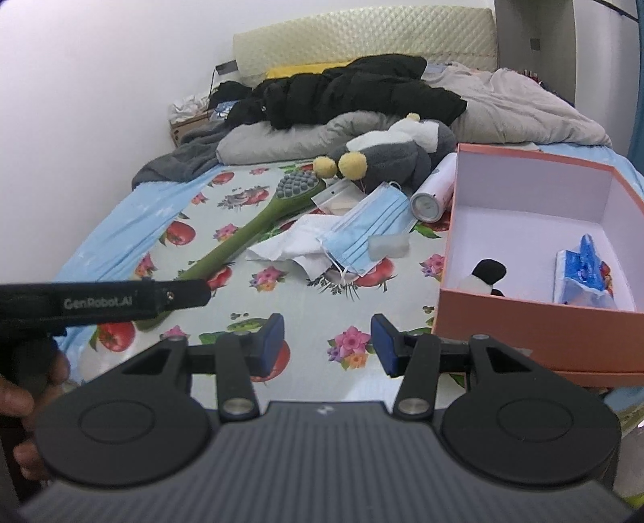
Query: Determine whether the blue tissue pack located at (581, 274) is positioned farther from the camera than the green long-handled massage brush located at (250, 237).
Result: No.
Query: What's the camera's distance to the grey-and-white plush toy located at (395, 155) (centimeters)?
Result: 50.1 cm.
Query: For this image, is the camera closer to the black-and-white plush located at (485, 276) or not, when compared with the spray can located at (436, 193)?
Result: Yes.
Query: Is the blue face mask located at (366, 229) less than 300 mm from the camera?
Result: No.
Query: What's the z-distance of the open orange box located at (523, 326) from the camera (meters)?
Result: 0.195 m.
